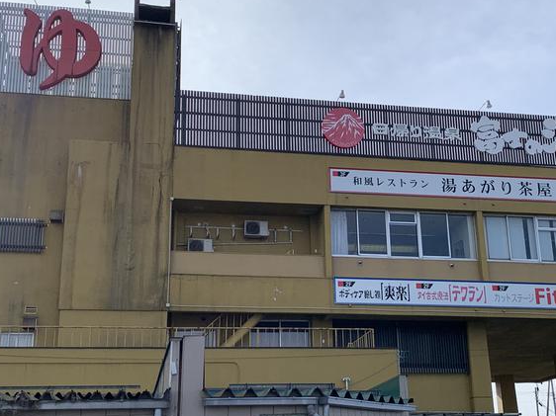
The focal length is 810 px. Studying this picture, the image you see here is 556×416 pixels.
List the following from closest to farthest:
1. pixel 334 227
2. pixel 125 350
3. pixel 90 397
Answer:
1. pixel 90 397
2. pixel 125 350
3. pixel 334 227

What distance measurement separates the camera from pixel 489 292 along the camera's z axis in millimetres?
23998

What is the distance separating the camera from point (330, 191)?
2430cm

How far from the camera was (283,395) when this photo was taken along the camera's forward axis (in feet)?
38.1

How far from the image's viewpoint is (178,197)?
2346 cm

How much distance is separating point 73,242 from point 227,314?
4.71 metres

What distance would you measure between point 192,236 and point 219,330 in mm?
3171

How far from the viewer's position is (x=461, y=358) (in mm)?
24602

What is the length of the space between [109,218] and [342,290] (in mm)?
6895

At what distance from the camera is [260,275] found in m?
23.2

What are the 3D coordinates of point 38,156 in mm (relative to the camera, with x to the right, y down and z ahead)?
(-6952, -1489, 23996)

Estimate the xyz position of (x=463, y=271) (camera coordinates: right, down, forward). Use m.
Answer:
(5.60, 1.91, 24.19)

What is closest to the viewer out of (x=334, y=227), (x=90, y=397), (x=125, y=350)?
(x=90, y=397)

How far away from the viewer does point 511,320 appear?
2455 centimetres

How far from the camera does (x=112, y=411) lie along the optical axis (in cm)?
1175

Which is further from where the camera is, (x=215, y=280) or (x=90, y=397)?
(x=215, y=280)

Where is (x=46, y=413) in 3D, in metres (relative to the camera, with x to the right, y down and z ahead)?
(-3.26, 2.90, 11.59)

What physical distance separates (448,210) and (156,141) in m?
9.08

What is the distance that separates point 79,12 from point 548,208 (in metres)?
15.9

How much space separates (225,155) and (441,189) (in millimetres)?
6726

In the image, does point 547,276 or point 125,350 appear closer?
point 125,350

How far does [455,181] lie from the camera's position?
2497 cm
